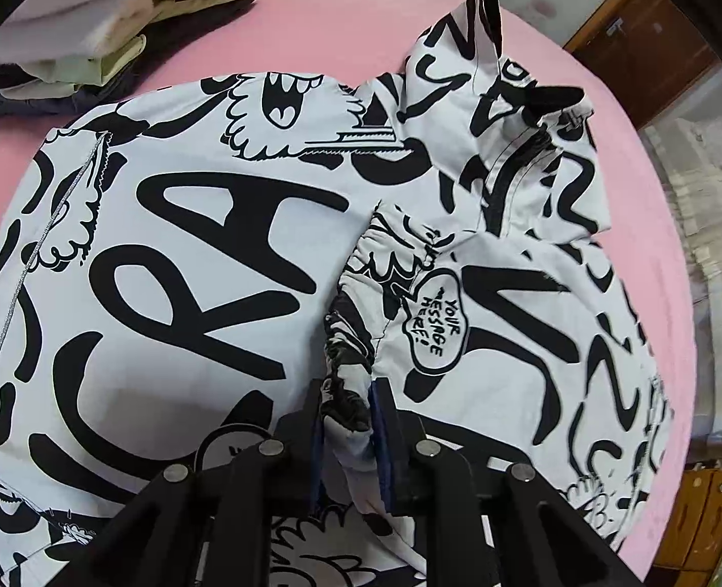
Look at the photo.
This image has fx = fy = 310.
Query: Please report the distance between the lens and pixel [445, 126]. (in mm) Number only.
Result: 193
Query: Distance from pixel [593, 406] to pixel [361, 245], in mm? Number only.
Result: 205
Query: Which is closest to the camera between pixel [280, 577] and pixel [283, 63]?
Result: pixel [280, 577]
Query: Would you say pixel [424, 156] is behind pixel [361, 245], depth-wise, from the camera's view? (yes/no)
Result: Yes
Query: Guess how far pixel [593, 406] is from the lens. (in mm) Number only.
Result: 177
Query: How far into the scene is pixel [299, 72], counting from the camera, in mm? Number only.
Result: 194
